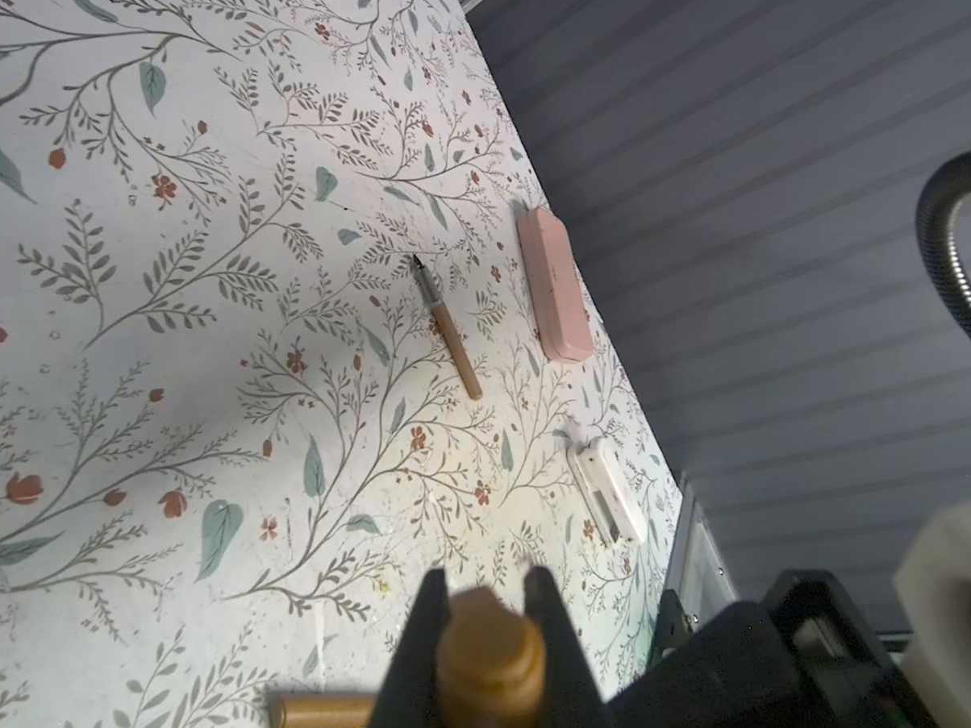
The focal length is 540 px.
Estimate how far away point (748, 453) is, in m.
0.75
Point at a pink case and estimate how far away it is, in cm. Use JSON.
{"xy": [543, 235], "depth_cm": 60.2}
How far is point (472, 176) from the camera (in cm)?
57.1
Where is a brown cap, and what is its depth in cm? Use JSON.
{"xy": [490, 668], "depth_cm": 6.4}
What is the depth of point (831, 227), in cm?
63.9
